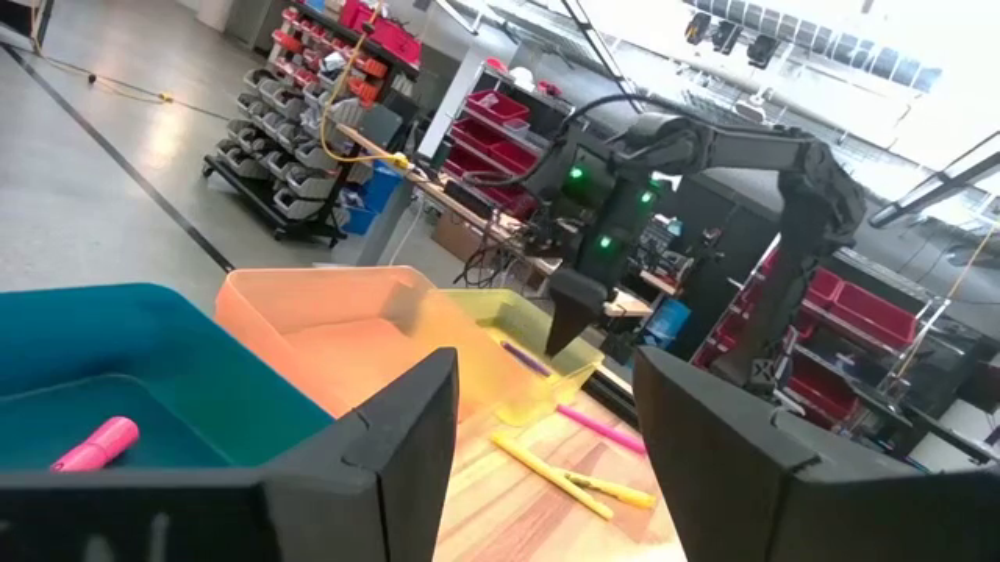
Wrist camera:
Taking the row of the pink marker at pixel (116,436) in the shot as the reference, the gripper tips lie above it.
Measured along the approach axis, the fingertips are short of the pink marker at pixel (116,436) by 12.6 centimetres.
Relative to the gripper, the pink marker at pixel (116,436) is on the left.
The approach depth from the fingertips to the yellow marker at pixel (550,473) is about 30.4 centimetres.
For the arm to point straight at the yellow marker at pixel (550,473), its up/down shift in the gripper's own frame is 28.6 centimetres down.
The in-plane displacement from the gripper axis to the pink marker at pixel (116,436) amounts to 21.7 centimetres left and 11.1 centimetres down.
